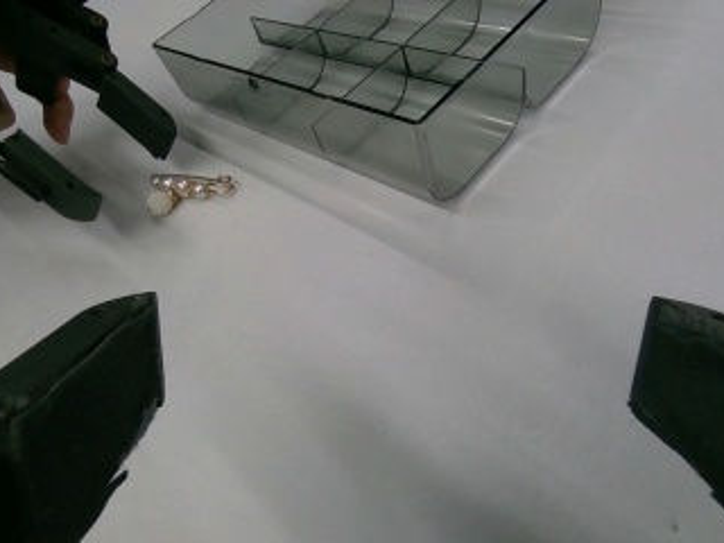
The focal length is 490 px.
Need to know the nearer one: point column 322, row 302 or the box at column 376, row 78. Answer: point column 322, row 302
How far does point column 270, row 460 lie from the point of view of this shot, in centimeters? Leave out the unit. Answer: 15
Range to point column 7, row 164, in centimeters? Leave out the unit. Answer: 19
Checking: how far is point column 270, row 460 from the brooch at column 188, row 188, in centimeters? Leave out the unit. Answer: 14
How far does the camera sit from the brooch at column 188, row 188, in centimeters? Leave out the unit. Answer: 24
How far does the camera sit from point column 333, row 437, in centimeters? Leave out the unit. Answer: 15
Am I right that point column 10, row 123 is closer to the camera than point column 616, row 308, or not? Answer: no
